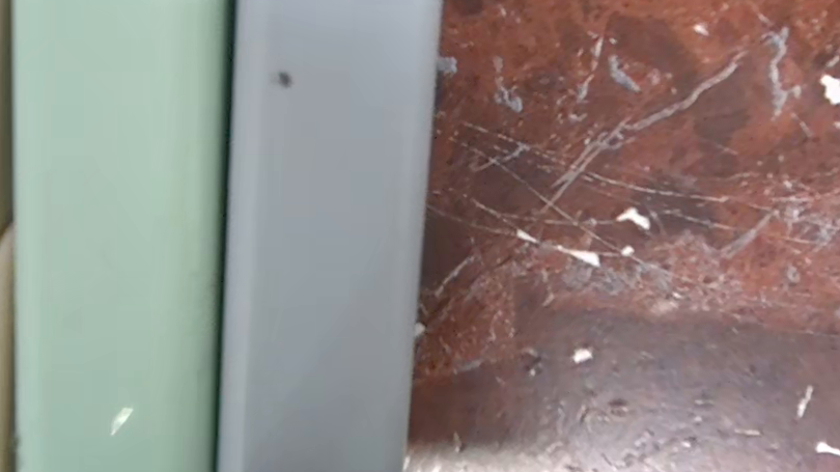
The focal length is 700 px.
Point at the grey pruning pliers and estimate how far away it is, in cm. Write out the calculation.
Pixel: (335, 186)
Edge pixels: (229, 200), (423, 216)
Span in pixels = √((423 - 229)² + (216 - 200)²) = 195 px
True span ≈ 2.5 cm
Depth = focal length × true span / span in pixels = 700 × 2.5 / 195 = 9.0 cm
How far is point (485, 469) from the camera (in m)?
0.130
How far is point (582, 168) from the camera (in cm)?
12.6
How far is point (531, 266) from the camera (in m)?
0.127
